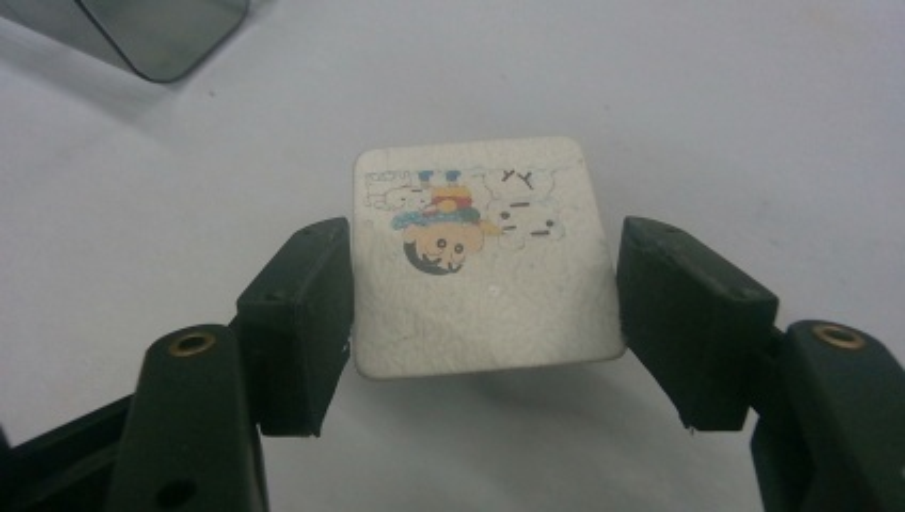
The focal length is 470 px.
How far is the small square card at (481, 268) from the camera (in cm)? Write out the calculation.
Physical size ≈ 4.8 cm
Edge pixels: (472, 144), (489, 367)
Size in the image = √((489 - 472)² + (367 - 144)²) = 224 px
Depth = focal length × physical size / size in the image = 470 × 4.8 / 224 = 10.1 cm
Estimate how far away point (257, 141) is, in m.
0.164
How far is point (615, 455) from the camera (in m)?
0.112
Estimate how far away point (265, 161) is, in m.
0.160
